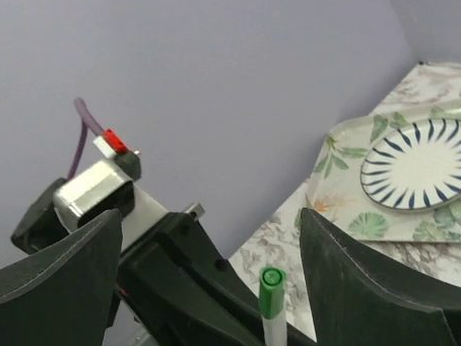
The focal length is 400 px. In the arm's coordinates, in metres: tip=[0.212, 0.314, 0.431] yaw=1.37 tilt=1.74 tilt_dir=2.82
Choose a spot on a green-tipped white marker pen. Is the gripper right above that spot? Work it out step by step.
Green-tipped white marker pen: pixel (267, 276)
Going straight down, the gripper lands: below the picture
Offset right in the picture: about -0.009 m
Offset up in the picture: about 0.010 m
Picture right, in the arm's axes = (cos(yaw), sin(yaw)) = (cos(1.37), sin(1.37)) = (0.199, 0.980)
Picture up, in the arm's axes = (-sin(yaw), cos(yaw)) = (-0.980, 0.199)
Move = offset right * picture right + offset up * picture up = -0.009 * (0.199, 0.980) + 0.010 * (-0.980, 0.199) = (-0.012, -0.007) m
Target = tip + move = (0.212, 0.314) + (-0.012, -0.007) = (0.200, 0.307) m
Distance to move = sqrt((-0.012)^2 + (-0.007)^2) = 0.014 m
Lined up (within 0.02 m)? 0.014 < 0.02, so yes
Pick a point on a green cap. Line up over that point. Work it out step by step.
Green cap: pixel (276, 301)
Going straight down, the gripper lands: below the picture
Offset right in the picture: about -0.017 m
Offset up in the picture: about 0.011 m
Picture right, in the arm's axes = (cos(yaw), sin(yaw)) = (cos(1.37), sin(1.37)) = (0.199, 0.980)
Picture up, in the arm's axes = (-sin(yaw), cos(yaw)) = (-0.980, 0.199)
Move = offset right * picture right + offset up * picture up = -0.017 * (0.199, 0.980) + 0.011 * (-0.980, 0.199) = (-0.014, -0.014) m
Target = tip + move = (0.212, 0.314) + (-0.014, -0.014) = (0.198, 0.300) m
Distance to move = sqrt((-0.014)^2 + (-0.014)^2) = 0.01980 m
Lined up before moving (within 0.02 m)? 0.01980 < 0.02, so yes
